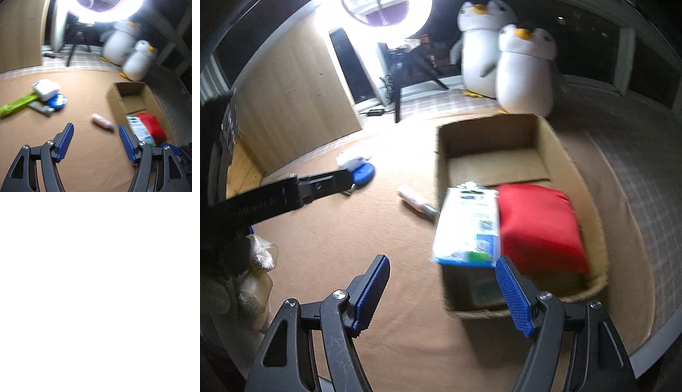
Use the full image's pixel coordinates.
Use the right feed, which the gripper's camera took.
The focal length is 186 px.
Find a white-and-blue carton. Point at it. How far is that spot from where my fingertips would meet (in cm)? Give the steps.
Where the fingertips would meet: at (443, 258), depth ~ 12.9 cm
White-and-blue carton: at (468, 229), depth ~ 17.3 cm
Forward = object depth - fingertip depth = 17.3 - 12.9 = 4.4 cm
Right of the fingertips ~ 2.3 cm
Down from the fingertips ~ -1.6 cm
Distance = sqrt(forward**2 + right**2 + down**2) = sqrt(4.4**2 + 2.3**2 + (-1.6)**2) = 5.2 cm
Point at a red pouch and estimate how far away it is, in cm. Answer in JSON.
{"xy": [540, 223], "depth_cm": 16.3}
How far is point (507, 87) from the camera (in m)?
0.276
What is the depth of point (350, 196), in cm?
32.3
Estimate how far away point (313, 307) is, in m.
0.062
